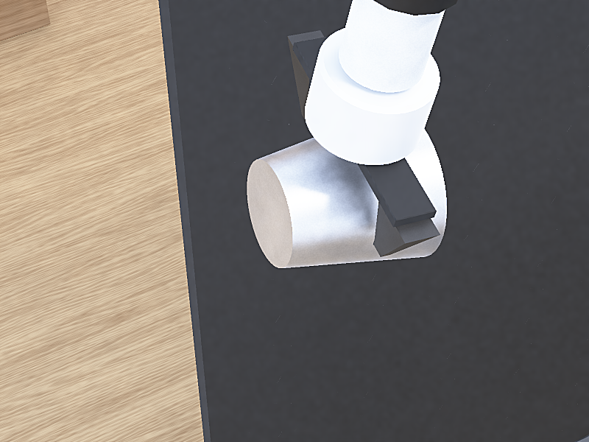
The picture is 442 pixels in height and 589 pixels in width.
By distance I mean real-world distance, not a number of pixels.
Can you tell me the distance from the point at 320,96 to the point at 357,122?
0.024 m

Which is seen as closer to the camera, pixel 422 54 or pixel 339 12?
pixel 422 54

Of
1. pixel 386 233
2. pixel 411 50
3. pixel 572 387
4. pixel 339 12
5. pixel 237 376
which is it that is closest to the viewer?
pixel 411 50

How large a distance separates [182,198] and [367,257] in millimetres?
421

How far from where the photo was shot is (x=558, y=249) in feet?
4.945

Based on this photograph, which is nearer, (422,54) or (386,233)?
(422,54)

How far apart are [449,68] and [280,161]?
482 mm

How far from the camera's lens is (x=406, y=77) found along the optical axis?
667 millimetres

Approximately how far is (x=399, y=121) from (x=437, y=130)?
57.2 cm

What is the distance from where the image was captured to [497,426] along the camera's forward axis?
5.772ft

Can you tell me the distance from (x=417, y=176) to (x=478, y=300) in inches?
30.78

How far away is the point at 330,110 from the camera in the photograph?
0.682 metres

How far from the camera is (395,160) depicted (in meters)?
0.702

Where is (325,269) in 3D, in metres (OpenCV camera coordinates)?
(0.029, 0.046, 1.314)

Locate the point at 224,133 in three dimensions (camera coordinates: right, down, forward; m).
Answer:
(-0.055, -0.069, 1.105)

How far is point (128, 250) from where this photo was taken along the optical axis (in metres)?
2.180

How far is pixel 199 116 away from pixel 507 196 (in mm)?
419

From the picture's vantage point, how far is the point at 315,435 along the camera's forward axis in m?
1.538

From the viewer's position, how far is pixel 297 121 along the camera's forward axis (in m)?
1.139

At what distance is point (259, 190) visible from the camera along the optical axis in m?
0.756

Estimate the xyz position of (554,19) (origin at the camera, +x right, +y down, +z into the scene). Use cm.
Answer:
(22.5, -17.5, 121.0)

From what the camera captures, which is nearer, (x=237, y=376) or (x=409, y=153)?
(x=409, y=153)

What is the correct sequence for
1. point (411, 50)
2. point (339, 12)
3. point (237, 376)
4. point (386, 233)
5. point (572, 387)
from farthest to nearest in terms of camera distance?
point (572, 387), point (237, 376), point (339, 12), point (386, 233), point (411, 50)
